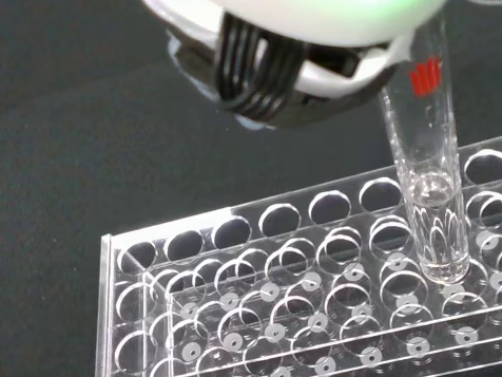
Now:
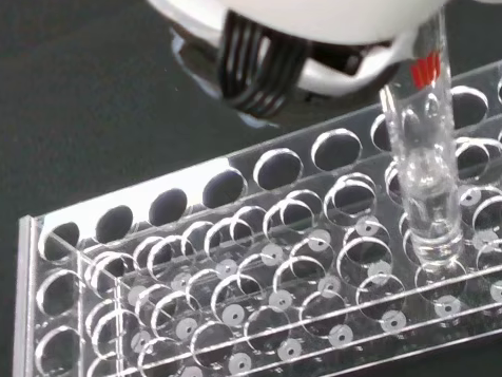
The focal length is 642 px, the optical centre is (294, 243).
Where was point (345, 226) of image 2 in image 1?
[383, 260]
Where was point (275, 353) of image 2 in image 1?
[314, 367]
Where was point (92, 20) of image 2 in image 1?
[150, 61]
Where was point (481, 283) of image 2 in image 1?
[498, 317]
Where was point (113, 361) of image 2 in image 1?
[167, 367]
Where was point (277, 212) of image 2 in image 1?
[318, 244]
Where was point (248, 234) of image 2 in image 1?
[290, 262]
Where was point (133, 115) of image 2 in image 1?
[186, 149]
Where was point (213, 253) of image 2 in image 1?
[258, 277]
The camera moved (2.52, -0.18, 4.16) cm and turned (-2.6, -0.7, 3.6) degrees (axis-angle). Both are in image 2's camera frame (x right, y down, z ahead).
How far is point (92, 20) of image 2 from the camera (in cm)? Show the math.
Match in image 1: (150, 61)
Lens distortion: small
Corrected for the turn = (150, 61) rotated by (2.6, 0.7, -3.6) degrees = (144, 39)
Disparity in x = 144 - 92 = 52 px
Pixels from centre = 144 - 294 = -150 px
Depth = (focal length · move right - pixels from centre · move ahead) / disparity = (642 · 2.52 - (-150) · 4.16) / 52 = (1617.84 - (-624)) / 52 = 2241.84 / 52 = 43.1 cm
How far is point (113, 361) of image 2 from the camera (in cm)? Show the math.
Match in image 1: (167, 367)
Lens distortion: small
Corrected for the turn = (167, 367) rotated by (2.6, 0.7, -3.6) degrees = (183, 344)
Disparity in x = 183 - 113 = 70 px
Pixels from centre = 183 - 294 = -111 px
Depth = (focal length · move right - pixels from centre · move ahead) / disparity = (642 · 2.52 - (-111) · 4.16) / 70 = (1617.84 - (-461.76)) / 70 = 2079.6 / 70 = 29.7 cm
